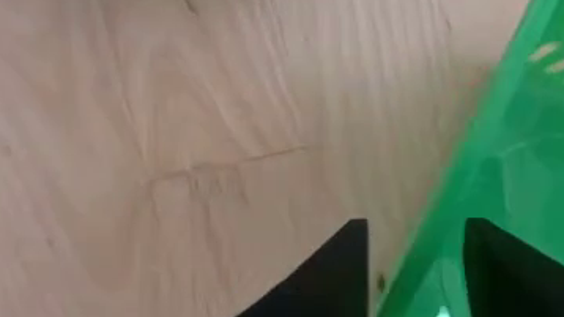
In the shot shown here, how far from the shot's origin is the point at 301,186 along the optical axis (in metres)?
0.144

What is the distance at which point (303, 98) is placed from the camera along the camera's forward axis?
14.2 cm

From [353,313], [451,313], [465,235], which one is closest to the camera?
[353,313]

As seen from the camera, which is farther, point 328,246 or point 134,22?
point 134,22

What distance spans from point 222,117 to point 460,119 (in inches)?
2.62

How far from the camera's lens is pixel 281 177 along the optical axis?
0.144m

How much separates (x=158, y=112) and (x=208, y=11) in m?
0.031

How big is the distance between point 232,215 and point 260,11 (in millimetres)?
56

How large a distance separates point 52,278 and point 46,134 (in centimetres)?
3.9

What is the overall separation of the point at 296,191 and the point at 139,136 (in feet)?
0.148

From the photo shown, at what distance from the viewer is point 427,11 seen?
0.454 feet

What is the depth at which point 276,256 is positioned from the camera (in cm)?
14.6

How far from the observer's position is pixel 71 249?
0.149 m

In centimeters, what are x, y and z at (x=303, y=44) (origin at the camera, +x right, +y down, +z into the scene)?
(0.6, -3.1, 14.1)

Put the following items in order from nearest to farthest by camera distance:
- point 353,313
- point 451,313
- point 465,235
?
point 353,313
point 465,235
point 451,313

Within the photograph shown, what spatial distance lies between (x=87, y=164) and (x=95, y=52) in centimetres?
3.0

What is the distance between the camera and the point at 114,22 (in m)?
0.144

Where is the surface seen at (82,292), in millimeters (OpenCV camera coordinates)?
(-53, 36, 150)

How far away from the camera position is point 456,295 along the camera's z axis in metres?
0.137

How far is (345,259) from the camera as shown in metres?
0.083

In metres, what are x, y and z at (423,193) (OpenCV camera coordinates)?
(0.040, 0.010, 0.142)

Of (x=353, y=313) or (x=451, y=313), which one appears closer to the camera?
(x=353, y=313)
